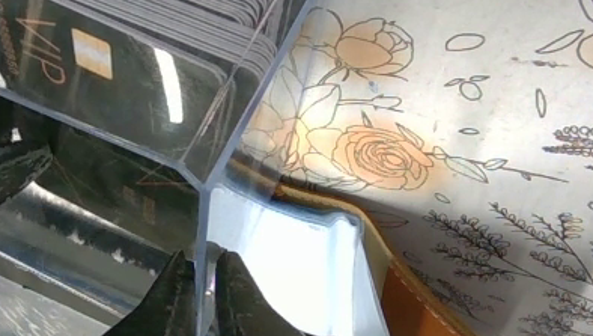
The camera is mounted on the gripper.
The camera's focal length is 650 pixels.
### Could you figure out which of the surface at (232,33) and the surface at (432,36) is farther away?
surface at (432,36)

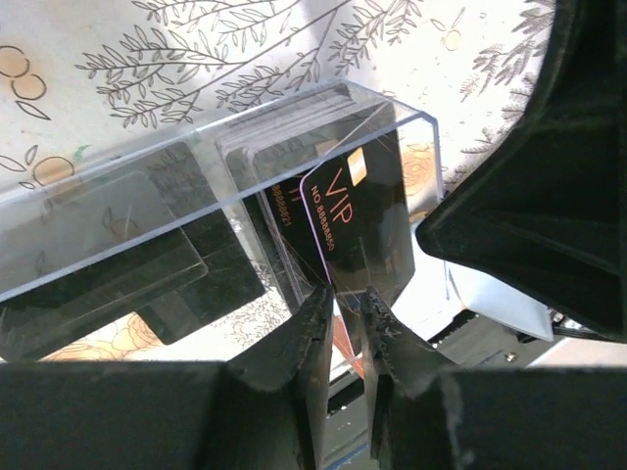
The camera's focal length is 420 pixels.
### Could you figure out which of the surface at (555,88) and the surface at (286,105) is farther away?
surface at (286,105)

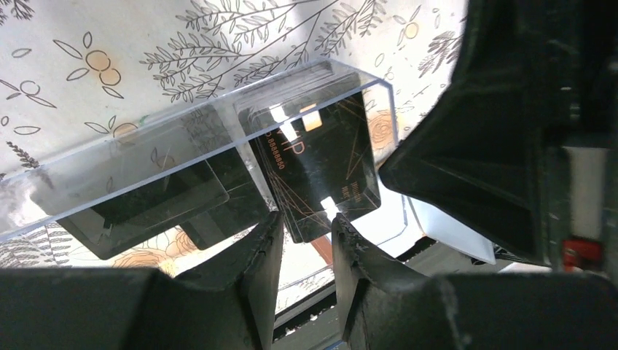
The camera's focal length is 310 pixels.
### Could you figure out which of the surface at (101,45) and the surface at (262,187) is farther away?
surface at (262,187)

